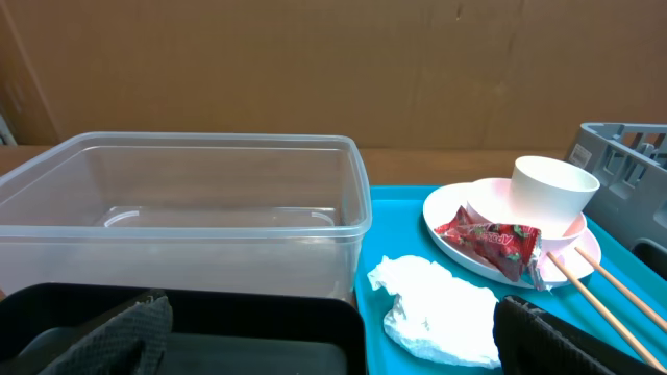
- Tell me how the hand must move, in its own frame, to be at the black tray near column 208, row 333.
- left by 0.101 m; down by 0.153 m; forward by 0.122 m
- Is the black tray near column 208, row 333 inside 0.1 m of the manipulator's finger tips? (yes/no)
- no
